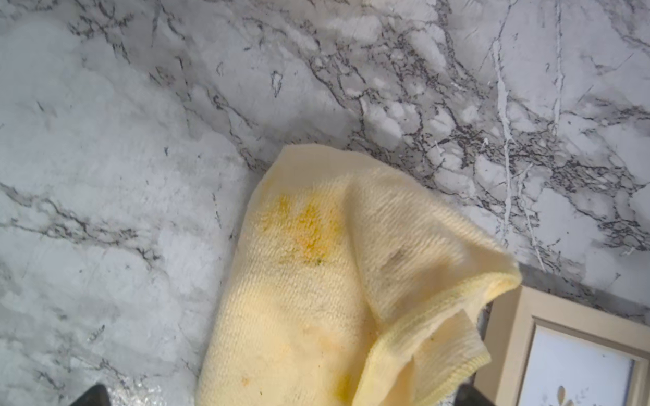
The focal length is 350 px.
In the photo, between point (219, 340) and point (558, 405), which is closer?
point (219, 340)

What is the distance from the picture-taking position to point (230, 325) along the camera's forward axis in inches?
7.39

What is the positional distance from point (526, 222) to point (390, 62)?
0.487ft

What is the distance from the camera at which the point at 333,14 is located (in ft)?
0.790

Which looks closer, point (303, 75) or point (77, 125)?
point (77, 125)

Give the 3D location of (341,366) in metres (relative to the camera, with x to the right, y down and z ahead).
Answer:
(0.007, 0.083, 0.193)

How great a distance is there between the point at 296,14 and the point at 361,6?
0.153 feet

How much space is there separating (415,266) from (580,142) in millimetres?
207

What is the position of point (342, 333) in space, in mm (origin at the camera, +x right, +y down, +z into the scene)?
(8, 65, 190)

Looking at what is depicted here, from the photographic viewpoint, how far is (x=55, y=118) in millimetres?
184

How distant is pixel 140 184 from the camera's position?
0.198 metres

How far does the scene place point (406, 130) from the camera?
0.255 m

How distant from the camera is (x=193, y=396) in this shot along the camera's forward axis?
0.206m

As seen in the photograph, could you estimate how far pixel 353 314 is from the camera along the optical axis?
7.46 inches

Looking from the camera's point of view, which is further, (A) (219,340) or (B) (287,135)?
(B) (287,135)

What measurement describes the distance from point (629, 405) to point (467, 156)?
8.28 inches

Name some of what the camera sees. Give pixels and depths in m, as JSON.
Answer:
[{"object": "cloth", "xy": [332, 298], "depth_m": 0.188}]

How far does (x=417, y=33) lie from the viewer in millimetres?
260
